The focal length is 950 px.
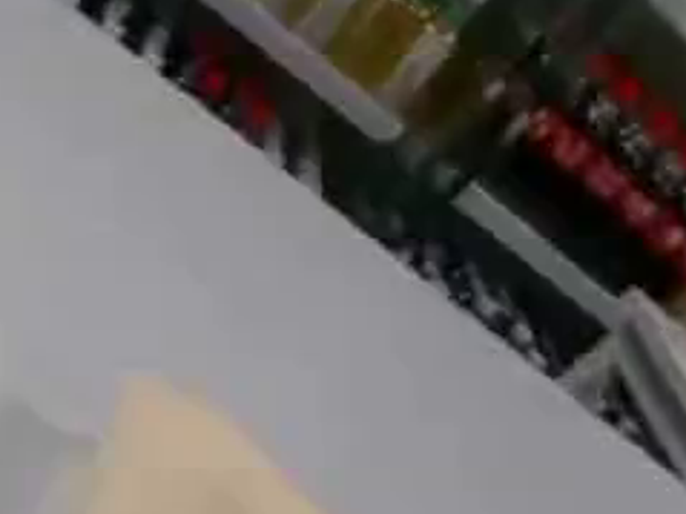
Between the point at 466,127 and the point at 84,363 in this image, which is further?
the point at 466,127

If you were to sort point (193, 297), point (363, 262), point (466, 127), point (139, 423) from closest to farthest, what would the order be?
point (139, 423)
point (193, 297)
point (363, 262)
point (466, 127)

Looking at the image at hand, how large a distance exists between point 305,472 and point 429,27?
108.7 centimetres

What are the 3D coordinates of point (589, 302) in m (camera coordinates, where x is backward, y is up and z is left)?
(-1.552, -0.076, -0.369)

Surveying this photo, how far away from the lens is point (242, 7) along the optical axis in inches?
50.39

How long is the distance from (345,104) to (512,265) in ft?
1.60

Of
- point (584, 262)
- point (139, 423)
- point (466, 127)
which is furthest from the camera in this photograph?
point (584, 262)

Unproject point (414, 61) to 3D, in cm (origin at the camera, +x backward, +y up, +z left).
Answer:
(-137.4, 26.2, -8.9)

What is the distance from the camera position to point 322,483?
361mm

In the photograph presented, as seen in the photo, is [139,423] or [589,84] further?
[589,84]

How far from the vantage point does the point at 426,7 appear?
136.7cm

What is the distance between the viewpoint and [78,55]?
502mm

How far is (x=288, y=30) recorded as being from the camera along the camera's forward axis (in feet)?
4.28

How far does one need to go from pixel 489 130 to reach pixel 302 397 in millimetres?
965

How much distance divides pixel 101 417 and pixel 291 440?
0.10 meters

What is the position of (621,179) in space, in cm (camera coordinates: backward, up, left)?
(-149.6, 10.6, -39.3)

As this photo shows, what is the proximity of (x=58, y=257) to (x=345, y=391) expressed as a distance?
15.5 centimetres

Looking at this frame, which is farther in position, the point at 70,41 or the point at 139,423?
the point at 70,41

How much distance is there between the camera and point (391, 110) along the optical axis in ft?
4.58

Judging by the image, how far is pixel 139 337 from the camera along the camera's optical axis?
33.8 centimetres

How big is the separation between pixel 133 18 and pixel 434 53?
43.1 cm

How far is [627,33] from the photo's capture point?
165.8 cm

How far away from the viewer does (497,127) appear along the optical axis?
131.5 centimetres
